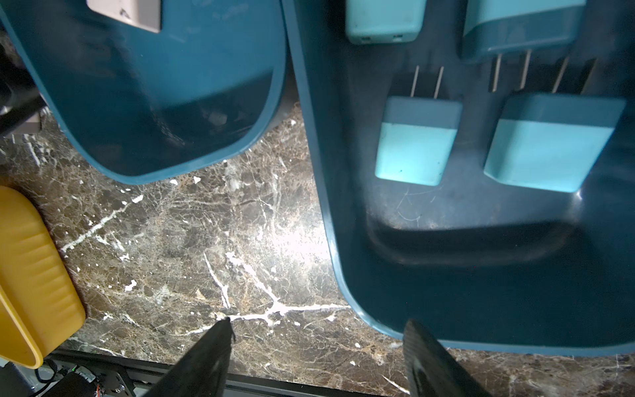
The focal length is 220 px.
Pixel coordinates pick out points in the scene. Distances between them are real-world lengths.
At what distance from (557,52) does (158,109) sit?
0.936 ft

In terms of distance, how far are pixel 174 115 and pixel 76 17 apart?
0.082 metres

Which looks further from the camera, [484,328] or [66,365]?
[66,365]

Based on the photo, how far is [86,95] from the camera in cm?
16.2

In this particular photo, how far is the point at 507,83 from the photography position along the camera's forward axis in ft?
0.436

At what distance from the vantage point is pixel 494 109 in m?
0.138

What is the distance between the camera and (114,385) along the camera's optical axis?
38.9 cm

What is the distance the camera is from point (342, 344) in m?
0.239

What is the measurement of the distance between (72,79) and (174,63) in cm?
6.6

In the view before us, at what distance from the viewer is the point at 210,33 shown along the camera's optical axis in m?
0.167

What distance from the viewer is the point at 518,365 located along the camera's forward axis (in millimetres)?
195

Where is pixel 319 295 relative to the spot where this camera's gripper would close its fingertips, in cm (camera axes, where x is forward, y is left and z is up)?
(13.0, -0.5, -3.7)

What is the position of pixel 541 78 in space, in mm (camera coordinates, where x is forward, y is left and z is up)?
(129, -132, 67)

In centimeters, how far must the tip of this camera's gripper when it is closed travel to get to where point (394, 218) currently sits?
11.0

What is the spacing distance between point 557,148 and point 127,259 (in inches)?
16.30

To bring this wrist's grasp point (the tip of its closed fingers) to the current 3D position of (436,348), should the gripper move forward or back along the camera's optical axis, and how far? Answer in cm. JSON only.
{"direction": "back", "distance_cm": 2.1}

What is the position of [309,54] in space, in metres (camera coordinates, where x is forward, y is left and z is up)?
(0.104, 0.002, 0.064)

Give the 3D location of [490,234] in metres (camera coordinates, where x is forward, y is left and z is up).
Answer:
(0.163, -0.129, -0.022)

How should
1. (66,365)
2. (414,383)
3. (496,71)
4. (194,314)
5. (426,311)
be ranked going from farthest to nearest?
(66,365)
(194,314)
(426,311)
(496,71)
(414,383)

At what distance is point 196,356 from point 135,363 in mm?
444

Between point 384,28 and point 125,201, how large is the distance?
0.971 feet

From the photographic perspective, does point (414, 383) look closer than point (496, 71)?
Yes

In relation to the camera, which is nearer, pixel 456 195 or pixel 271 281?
pixel 456 195

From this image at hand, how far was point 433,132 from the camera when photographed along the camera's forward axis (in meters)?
0.129

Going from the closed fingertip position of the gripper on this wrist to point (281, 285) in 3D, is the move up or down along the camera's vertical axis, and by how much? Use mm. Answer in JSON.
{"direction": "down", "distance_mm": 31}

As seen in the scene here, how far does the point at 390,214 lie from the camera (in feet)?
0.579

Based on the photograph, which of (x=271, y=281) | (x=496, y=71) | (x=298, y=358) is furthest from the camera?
(x=298, y=358)
